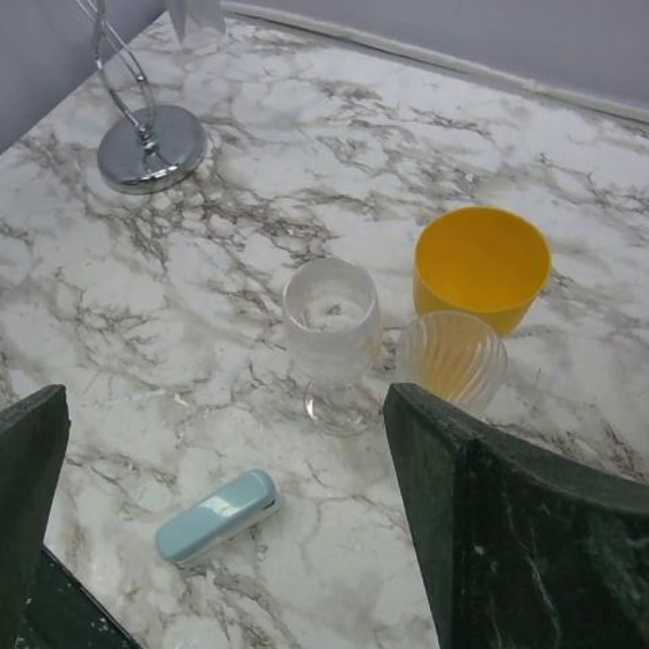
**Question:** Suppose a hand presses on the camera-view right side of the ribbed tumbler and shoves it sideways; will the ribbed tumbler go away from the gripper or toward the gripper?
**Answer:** toward the gripper

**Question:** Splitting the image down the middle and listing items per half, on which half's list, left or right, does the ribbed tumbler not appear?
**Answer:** left

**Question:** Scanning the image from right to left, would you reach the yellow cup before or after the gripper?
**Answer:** before

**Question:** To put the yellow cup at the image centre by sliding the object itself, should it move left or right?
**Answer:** left

